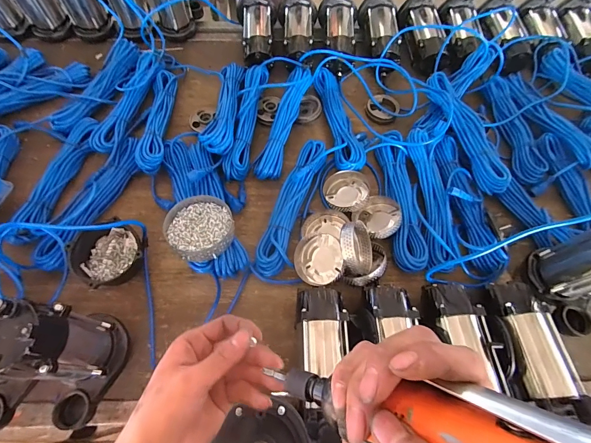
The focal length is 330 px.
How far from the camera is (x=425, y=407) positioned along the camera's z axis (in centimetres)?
17.0

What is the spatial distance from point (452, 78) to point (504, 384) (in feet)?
2.621

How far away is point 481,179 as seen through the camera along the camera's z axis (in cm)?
77.8

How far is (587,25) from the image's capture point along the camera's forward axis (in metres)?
1.054

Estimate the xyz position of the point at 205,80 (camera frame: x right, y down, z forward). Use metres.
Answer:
(-0.278, -0.435, 0.981)

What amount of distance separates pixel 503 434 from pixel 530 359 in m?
0.554

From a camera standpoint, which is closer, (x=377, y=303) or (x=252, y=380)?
(x=252, y=380)

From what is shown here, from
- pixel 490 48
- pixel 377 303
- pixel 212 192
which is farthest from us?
pixel 490 48

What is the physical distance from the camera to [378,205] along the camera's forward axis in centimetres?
77.3

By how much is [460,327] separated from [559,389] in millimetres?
171

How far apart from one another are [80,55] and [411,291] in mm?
1197

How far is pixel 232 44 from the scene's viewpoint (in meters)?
1.019

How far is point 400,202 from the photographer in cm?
75.8

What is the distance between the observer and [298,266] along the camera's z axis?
68.1cm

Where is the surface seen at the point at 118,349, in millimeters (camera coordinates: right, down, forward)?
(-310, 222, 569)

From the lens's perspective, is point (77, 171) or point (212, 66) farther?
point (212, 66)

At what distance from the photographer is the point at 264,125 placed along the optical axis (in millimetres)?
881

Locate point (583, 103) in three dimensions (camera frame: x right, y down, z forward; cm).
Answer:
(79.1, -32.6, 90.0)

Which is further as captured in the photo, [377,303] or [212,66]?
[212,66]

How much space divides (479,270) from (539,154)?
0.381m

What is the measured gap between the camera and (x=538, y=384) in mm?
569

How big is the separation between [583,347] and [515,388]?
212mm

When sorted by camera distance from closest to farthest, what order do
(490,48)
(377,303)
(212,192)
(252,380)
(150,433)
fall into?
1. (150,433)
2. (252,380)
3. (377,303)
4. (212,192)
5. (490,48)
